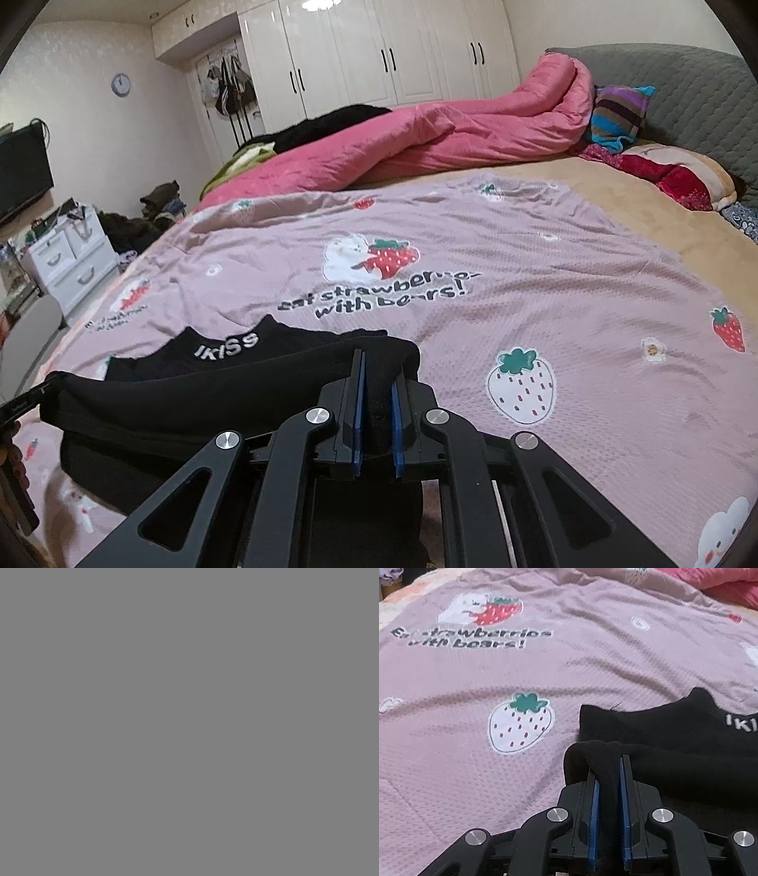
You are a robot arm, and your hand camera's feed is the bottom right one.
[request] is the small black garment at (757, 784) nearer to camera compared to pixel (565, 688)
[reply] yep
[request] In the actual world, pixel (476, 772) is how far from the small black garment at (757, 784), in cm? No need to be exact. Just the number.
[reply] 20
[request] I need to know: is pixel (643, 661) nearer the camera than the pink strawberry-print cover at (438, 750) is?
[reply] nope
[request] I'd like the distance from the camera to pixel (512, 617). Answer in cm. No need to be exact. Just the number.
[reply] 39
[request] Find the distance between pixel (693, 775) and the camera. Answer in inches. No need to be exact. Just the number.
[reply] 5
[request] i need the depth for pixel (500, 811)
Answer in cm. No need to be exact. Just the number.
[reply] 18
